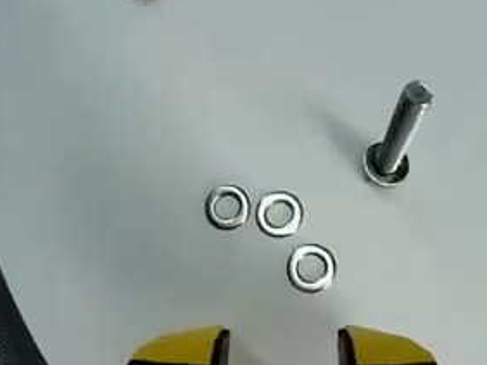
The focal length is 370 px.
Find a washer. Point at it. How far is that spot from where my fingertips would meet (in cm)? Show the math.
Where the fingertips would meet: at (299, 320), depth: about 12.8 cm
Washer: at (280, 198), depth: about 15.3 cm
Forward = object depth - fingertip depth = 15.3 - 12.8 = 2.5 cm
Right of the fingertips: about -0.6 cm
Down from the fingertips: about -4.4 cm
Straight-line distance = sqrt(forward^2 + right^2 + down^2) = sqrt(2.5^2 + (-0.6)^2 + (-4.4)^2) = 5.1 cm
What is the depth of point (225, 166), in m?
0.161
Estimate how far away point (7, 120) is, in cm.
19.0
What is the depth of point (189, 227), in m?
0.154
